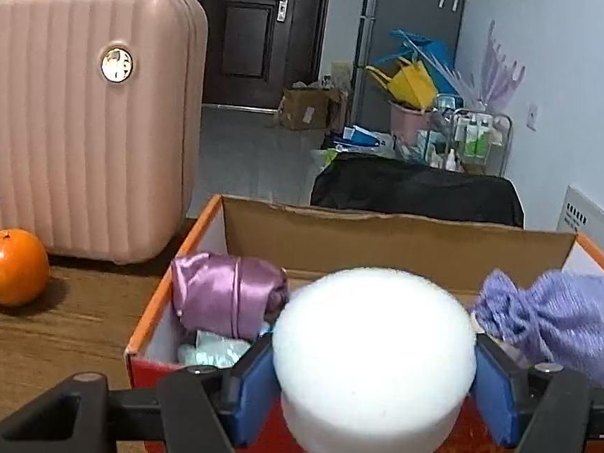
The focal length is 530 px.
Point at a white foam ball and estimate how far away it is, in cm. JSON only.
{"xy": [374, 350], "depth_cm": 12.4}
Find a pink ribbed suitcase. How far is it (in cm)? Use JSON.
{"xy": [46, 90], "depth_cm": 33.8}
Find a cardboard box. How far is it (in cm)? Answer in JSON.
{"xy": [311, 243], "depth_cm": 44.2}
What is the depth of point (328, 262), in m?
0.450
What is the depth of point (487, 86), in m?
2.318
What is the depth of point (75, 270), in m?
0.398
